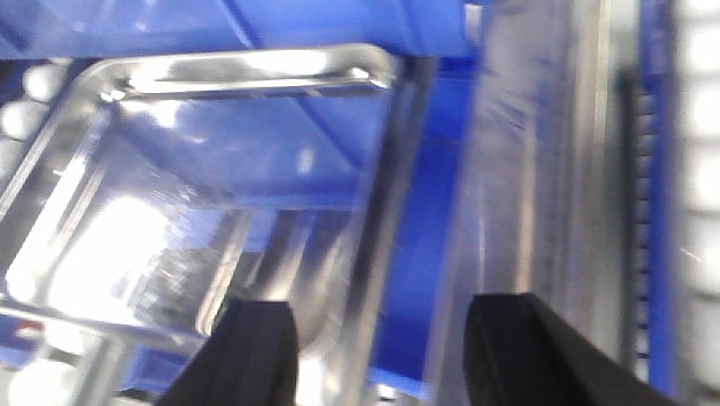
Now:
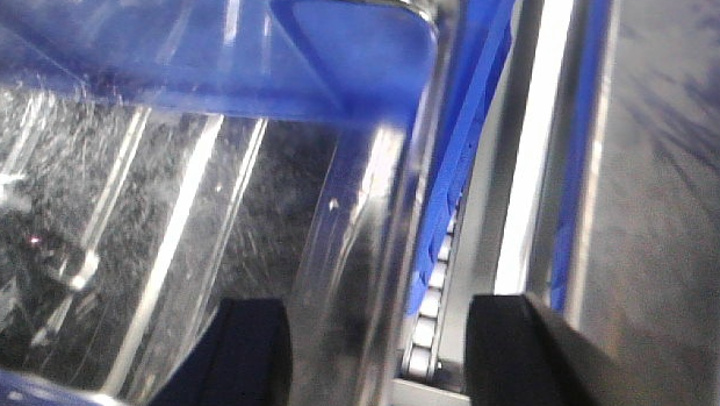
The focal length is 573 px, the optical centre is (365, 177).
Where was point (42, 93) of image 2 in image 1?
[169, 182]
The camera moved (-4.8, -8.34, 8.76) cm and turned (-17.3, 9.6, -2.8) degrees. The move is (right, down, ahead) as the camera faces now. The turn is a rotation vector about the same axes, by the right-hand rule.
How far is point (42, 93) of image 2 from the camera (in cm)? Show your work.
In image 1: (169, 182)
Lens distortion: small
With the camera's turn undone = (169, 182) rotated by (17.3, -9.6, 2.8) degrees = (45, -17)
Parallax in y = -17 - 93 = -110 px
Pixels from centre = -17 - 177 = -194 px
Depth = (focal length · move down - pixels from centre · move ahead) / parallax = (573 · (-8.34) - (-194) · 8.76) / (-110) = (-4778.82 - (-1699.44)) / (-110) = -3079.38 / (-110) = 28.0 cm
